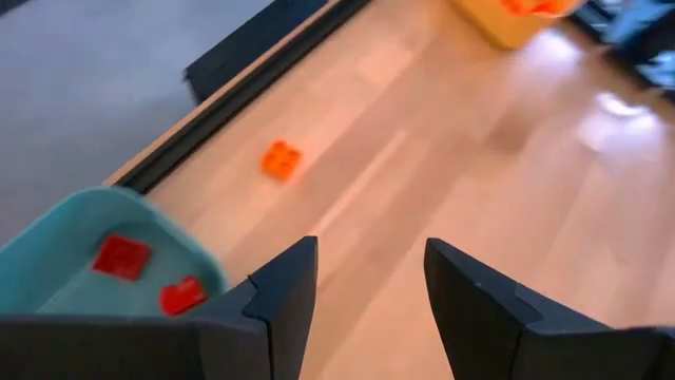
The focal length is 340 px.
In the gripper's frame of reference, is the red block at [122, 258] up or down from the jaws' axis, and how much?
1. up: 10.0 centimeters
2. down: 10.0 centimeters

2.

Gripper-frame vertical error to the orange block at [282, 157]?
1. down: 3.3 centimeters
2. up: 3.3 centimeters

1.

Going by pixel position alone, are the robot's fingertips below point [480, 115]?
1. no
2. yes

2.

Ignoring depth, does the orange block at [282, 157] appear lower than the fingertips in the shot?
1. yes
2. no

2.

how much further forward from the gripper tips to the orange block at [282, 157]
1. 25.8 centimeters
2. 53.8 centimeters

1.

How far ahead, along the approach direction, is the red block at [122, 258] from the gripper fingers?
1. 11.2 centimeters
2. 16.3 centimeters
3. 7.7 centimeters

2.

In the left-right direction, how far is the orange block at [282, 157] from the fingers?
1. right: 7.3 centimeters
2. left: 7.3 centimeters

2.

